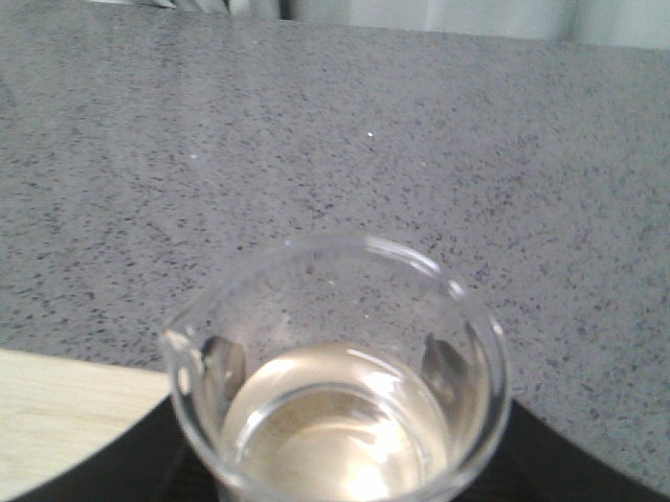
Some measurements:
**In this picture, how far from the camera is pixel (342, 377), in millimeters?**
About 123 mm

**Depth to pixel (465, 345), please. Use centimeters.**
About 17.4 cm

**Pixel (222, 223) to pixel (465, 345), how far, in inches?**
About 4.6 in

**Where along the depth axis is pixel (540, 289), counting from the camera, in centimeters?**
About 20.3 cm

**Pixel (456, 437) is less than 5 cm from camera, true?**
No

